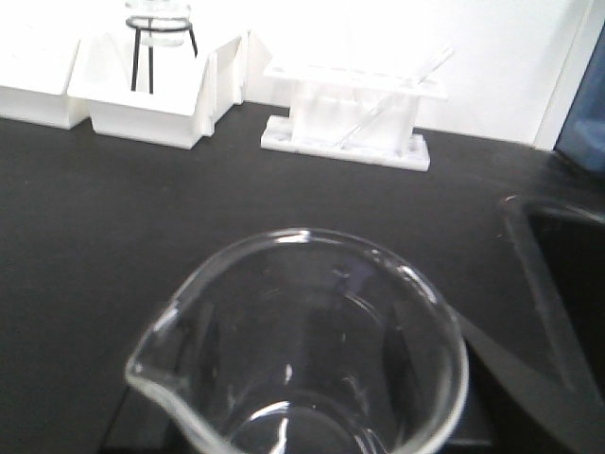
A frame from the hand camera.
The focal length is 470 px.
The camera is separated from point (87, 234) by 42.4 cm.
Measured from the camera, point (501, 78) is 68.0 cm away.
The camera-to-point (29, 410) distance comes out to 27.6 cm.
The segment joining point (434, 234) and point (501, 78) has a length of 33.3 cm.
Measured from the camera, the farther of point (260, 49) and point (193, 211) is point (260, 49).
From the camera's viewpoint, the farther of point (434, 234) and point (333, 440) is point (434, 234).
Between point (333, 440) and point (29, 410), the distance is 24.0 cm.
